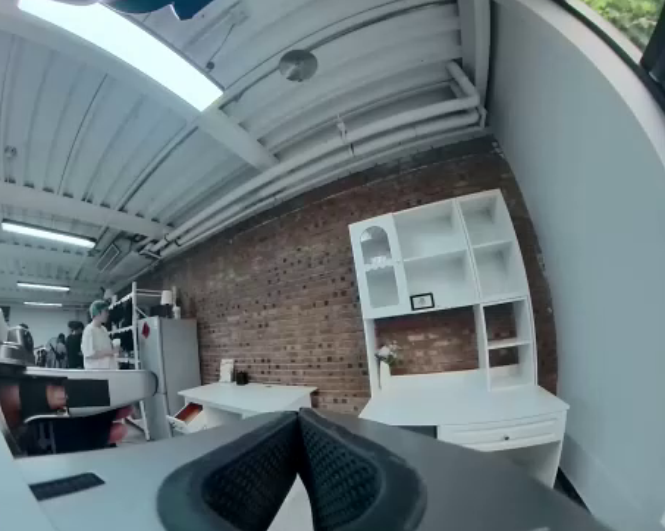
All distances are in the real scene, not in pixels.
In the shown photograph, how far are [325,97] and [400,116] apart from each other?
1.903 ft

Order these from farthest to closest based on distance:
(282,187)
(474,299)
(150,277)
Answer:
(150,277)
(282,187)
(474,299)

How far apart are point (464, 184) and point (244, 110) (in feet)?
5.665

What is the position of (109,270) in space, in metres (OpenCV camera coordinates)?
(-3.789, -0.058, 2.719)

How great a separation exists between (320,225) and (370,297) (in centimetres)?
86.6

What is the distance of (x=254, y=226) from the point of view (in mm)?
2226

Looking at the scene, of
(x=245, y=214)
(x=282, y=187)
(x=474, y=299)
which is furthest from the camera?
(x=245, y=214)

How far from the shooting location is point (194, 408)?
142.3cm

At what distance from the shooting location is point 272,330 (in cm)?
189.8

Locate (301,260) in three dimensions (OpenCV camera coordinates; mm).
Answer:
(-268, -48, 1935)

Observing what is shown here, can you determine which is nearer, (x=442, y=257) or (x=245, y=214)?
(x=442, y=257)

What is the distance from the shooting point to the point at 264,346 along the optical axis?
1.889 meters

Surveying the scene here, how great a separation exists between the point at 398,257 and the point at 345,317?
644mm

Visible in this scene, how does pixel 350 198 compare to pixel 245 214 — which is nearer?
pixel 350 198

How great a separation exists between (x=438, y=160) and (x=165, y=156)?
2.314 meters

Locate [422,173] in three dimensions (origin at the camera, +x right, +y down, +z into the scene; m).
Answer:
(0.711, -0.733, 1.700)

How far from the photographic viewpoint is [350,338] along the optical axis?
163.9 cm

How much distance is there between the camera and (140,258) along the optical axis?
263.6cm

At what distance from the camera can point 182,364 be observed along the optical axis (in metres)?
1.900

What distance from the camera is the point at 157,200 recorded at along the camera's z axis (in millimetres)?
2087

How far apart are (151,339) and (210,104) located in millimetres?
2193

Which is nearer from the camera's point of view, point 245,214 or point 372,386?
point 372,386

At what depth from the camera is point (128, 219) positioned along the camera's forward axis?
208.1 centimetres
